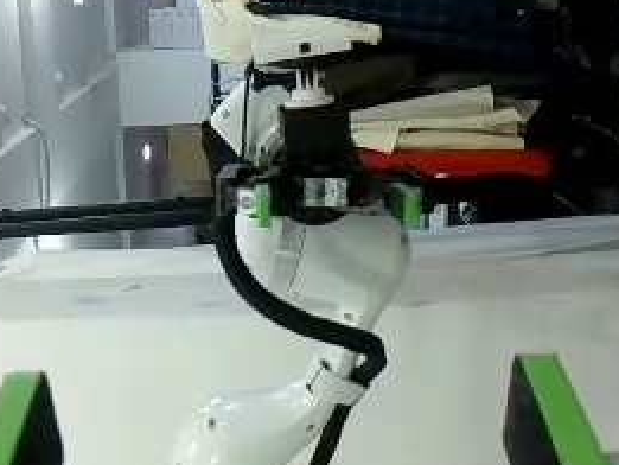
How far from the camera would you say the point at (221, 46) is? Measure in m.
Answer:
1.928
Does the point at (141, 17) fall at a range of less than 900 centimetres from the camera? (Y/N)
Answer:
Y
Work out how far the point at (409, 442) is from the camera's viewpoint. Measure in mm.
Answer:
2032
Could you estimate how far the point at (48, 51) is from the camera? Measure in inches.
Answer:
155.3
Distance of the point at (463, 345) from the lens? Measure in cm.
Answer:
196.6
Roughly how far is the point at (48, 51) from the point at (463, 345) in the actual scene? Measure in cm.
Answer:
278.7
